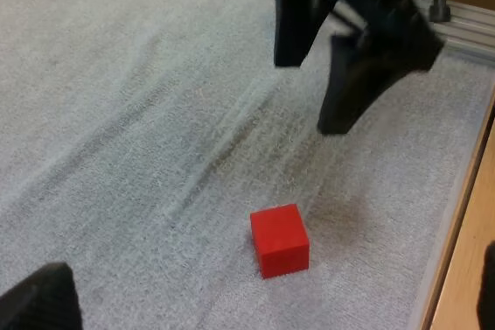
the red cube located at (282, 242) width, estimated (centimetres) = 3.9
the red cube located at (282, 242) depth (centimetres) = 39.5
